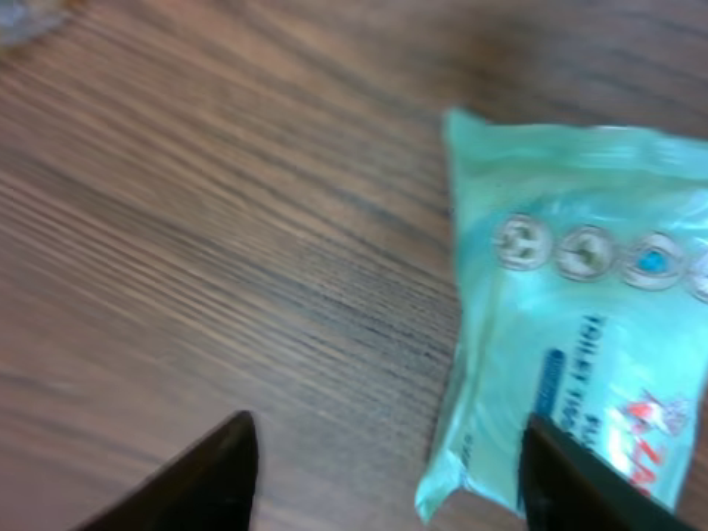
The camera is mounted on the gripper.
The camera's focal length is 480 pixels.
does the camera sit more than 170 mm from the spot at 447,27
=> nope
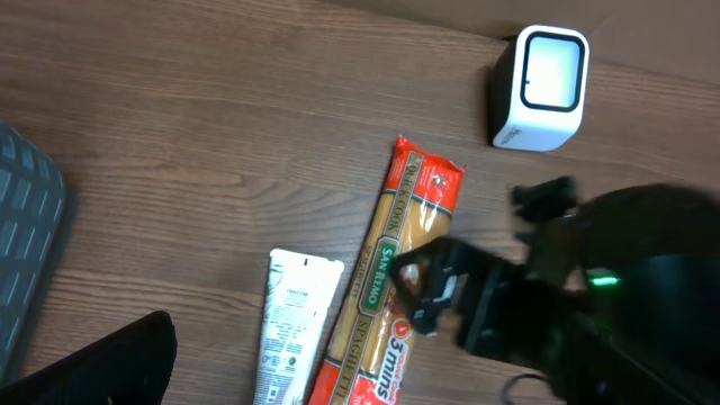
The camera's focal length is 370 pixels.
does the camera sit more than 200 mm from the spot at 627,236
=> nope
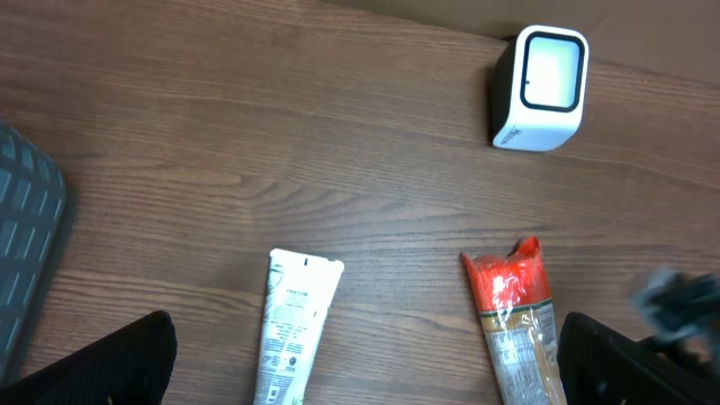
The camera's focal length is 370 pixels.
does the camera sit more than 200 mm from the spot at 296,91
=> yep
